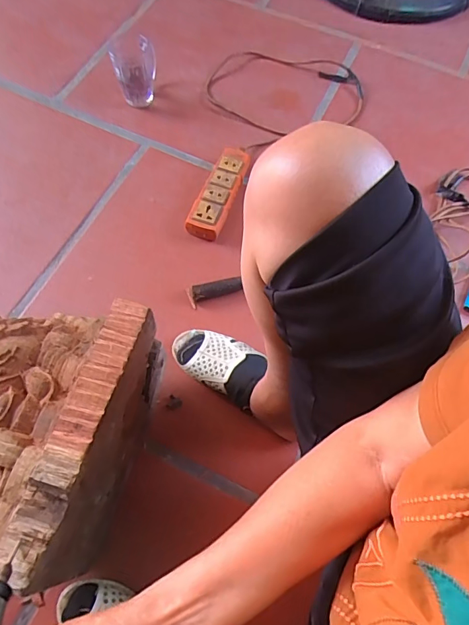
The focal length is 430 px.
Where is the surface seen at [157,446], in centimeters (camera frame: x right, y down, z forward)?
(-11.2, 19.6, 62.4)

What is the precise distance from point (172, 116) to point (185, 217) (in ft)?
0.997

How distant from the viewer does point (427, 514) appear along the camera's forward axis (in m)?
0.246

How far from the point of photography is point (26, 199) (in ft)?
2.663

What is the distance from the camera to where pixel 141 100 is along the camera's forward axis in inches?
36.53

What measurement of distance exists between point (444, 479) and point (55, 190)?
82.3cm

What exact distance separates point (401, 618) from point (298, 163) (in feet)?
0.961

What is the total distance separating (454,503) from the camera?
233mm

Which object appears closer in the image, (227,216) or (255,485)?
(255,485)

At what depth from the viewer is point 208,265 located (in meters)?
0.762

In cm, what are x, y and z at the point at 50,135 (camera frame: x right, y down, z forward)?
(-37.1, -35.6, 86.1)

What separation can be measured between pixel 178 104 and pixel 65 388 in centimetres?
73.7

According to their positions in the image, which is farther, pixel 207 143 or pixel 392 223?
pixel 207 143

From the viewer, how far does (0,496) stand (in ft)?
1.359

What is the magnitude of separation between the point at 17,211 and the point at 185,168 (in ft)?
1.075

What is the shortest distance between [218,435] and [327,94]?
0.781 m

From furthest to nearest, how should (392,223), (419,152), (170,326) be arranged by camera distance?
(419,152), (170,326), (392,223)

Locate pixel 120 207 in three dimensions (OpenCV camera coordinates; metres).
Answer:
(-0.217, -0.199, 0.814)

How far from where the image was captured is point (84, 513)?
0.461 metres

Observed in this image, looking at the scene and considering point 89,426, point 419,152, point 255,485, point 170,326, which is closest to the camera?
point 89,426

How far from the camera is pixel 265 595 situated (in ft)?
1.000

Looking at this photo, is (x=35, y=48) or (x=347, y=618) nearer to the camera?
(x=347, y=618)

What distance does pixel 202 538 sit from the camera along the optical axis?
0.603 metres
